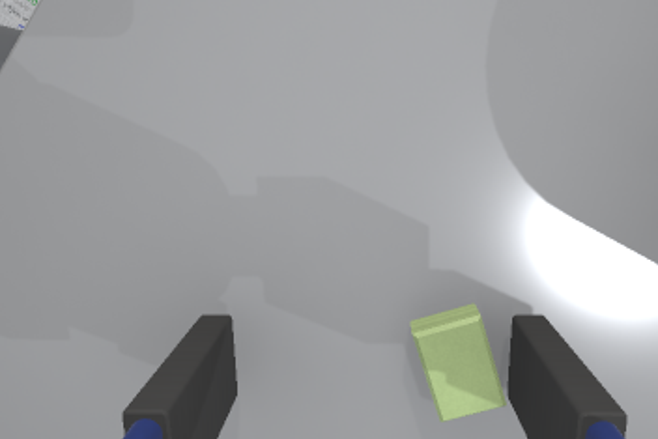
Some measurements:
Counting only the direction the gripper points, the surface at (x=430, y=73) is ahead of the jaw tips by 5 millimeters.
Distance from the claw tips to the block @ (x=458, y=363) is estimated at 22 millimeters.
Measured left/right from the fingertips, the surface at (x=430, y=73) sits 14 millimeters to the right.
